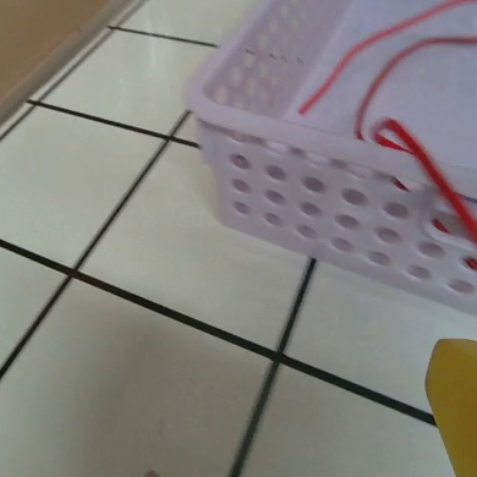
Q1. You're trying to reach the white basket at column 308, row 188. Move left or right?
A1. right

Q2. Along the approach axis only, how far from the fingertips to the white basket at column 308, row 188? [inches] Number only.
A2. 3.6

